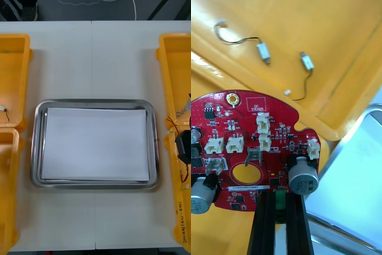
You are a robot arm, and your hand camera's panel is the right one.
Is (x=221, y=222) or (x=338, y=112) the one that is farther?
(x=221, y=222)

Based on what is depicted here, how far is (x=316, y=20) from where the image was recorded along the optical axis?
227mm

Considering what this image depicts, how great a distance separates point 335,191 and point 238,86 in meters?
0.258

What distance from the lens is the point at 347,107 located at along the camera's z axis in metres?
0.204

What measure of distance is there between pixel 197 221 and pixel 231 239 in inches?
2.66

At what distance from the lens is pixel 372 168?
30.2 cm

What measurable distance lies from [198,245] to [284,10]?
1.287 feet

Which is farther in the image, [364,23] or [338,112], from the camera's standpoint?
[364,23]

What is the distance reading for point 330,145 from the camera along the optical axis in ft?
0.665

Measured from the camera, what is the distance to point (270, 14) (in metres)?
0.214

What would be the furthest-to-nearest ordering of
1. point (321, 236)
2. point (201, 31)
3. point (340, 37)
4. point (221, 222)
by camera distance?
point (321, 236), point (221, 222), point (340, 37), point (201, 31)

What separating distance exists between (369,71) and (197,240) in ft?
1.215

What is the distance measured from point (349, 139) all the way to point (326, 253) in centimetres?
25.0

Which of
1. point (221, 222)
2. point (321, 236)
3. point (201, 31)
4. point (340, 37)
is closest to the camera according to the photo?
point (201, 31)

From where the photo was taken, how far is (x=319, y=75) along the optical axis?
0.244 m

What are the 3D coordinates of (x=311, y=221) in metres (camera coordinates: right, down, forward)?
(0.052, 0.180, 0.287)

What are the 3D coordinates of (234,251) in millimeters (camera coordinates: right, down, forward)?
(-85, 226, 274)

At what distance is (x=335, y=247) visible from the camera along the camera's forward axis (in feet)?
1.021

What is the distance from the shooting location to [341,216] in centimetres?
31.0

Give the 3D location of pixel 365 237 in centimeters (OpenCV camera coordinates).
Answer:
(18.2, 24.9, 33.7)

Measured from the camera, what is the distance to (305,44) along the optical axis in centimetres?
23.1

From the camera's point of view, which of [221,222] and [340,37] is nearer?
[340,37]

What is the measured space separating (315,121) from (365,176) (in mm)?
200
